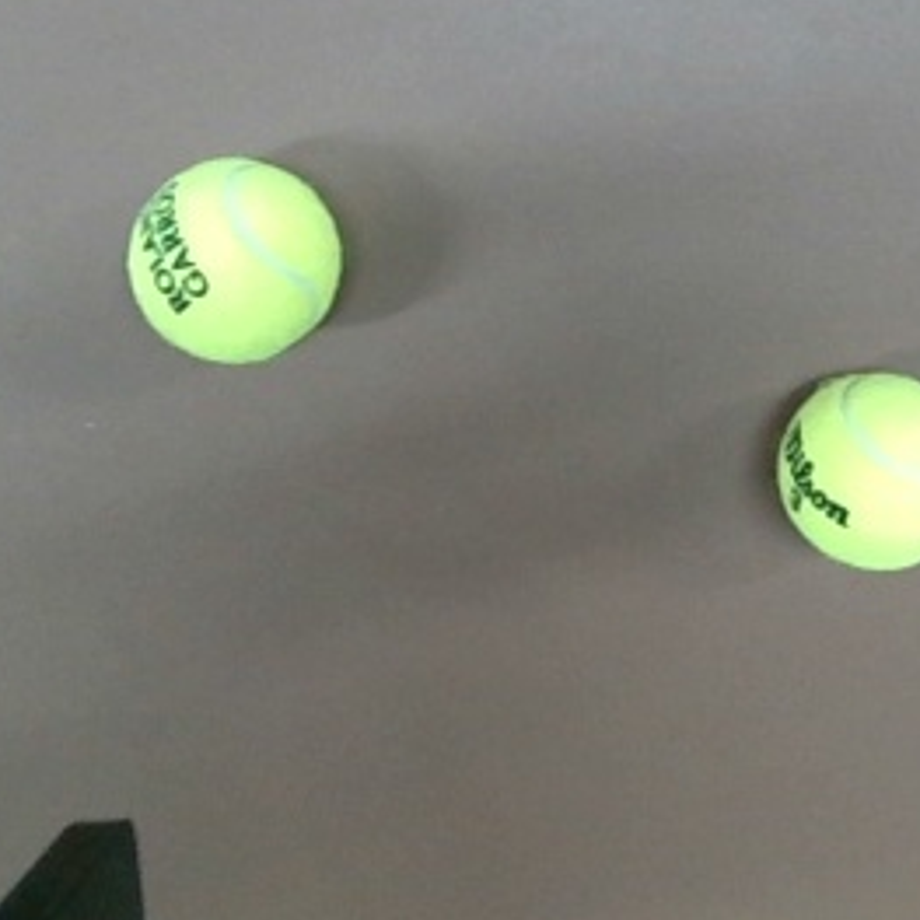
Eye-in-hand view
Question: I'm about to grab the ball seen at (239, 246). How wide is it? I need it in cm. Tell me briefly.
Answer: The estimated width of the ball seen at (239, 246) is 6.7 cm.

